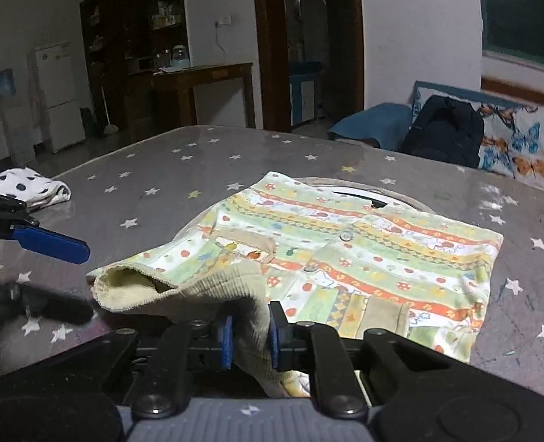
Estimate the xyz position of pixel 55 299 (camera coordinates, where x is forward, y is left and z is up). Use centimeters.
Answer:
(26.4, 21.2, -7.7)

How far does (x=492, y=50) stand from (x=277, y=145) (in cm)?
224.1

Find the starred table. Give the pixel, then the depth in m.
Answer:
(162, 171), 0.551 m

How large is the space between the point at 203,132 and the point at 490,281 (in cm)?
71.0

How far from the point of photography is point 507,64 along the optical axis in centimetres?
159.2

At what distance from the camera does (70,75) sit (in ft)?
10.921

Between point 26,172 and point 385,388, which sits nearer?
point 385,388

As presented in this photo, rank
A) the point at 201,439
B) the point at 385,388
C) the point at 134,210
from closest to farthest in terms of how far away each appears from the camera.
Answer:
the point at 201,439 → the point at 385,388 → the point at 134,210

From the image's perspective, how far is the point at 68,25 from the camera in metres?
3.239

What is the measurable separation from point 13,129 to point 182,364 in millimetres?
4592

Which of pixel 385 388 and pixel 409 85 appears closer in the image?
pixel 385 388

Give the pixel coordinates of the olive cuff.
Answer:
(215,286)

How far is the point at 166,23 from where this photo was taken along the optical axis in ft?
9.254

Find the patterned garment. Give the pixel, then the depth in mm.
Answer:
[360, 250], 326 mm

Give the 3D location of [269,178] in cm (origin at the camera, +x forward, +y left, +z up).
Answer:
(47.0, 0.4, 6.2)

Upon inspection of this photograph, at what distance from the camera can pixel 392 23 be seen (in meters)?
1.676

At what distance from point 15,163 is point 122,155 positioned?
153.42 inches

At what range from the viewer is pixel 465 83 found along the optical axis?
1587mm

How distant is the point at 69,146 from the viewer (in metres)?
3.589

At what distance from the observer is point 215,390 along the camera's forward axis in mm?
191
